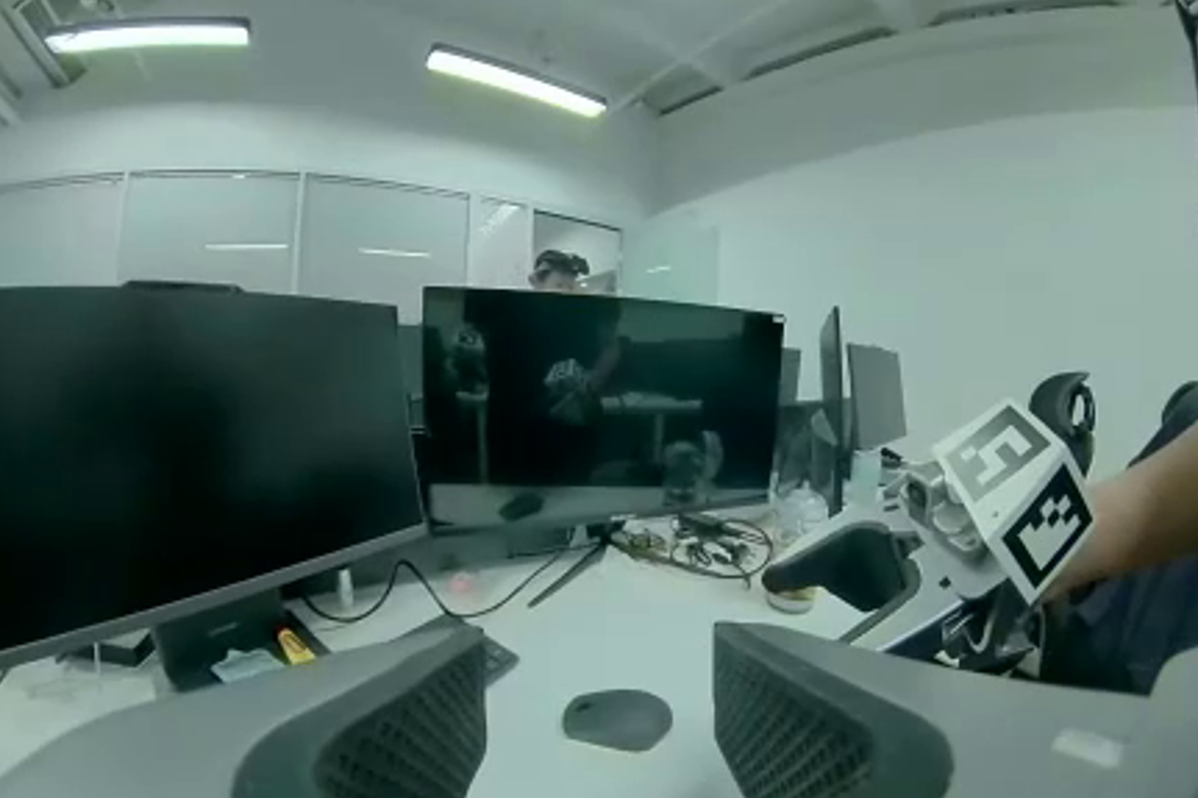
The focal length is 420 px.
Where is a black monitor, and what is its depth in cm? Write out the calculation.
Position in the image: (565, 407)
Endpoints: (603, 298), (603, 518)
Apparent span = 518 - 298 = 220 px
True span: about 35.3 cm
Depth = focal length * true span / apparent span = 420 * 35.3 / 220 = 67.4 cm
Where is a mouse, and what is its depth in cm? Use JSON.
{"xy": [601, 718], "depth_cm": 37.4}
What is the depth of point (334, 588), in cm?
55.6
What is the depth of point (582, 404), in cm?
64.0
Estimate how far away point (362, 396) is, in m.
0.49
